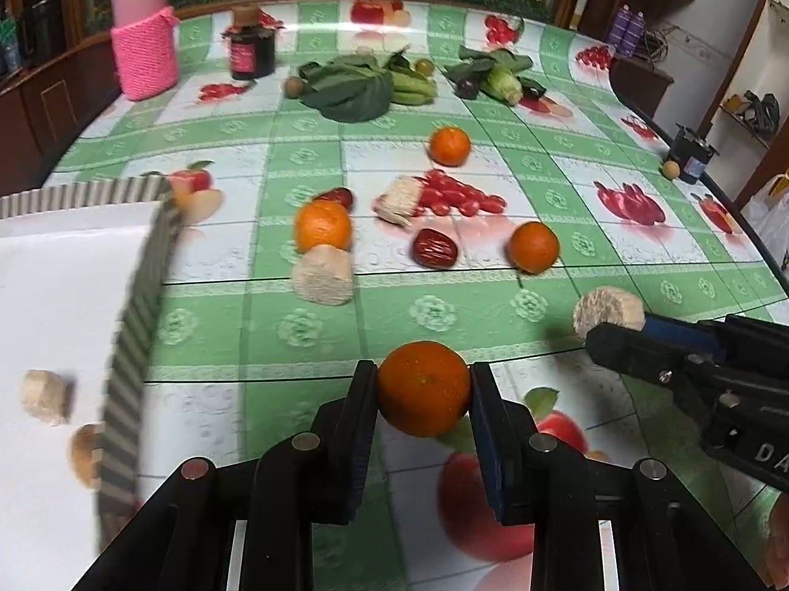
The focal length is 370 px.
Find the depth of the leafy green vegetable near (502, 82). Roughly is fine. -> 38 centimetres
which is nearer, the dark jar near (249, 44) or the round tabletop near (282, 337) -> The round tabletop
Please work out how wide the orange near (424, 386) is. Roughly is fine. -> 3 centimetres
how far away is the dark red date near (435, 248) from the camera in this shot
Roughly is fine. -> 20 centimetres
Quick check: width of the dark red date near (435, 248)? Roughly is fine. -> 3 centimetres
